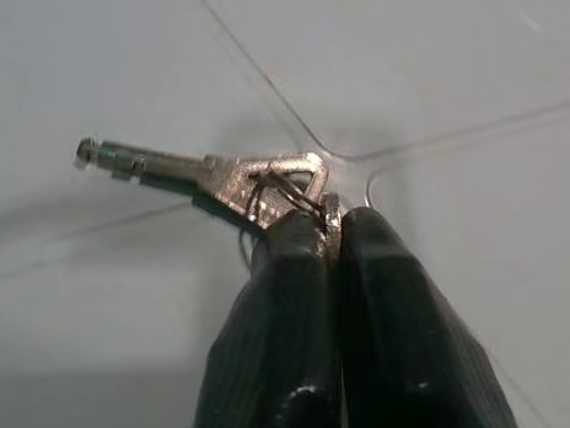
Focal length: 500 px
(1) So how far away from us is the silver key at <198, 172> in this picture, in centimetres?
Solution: 11.6
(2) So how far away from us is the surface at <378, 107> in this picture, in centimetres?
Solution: 13.8
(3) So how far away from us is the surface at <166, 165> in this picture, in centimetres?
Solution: 11.4
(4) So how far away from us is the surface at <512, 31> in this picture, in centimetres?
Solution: 17.3
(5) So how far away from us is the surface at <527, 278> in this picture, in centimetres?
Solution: 11.3
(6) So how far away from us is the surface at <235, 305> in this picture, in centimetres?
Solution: 8.5
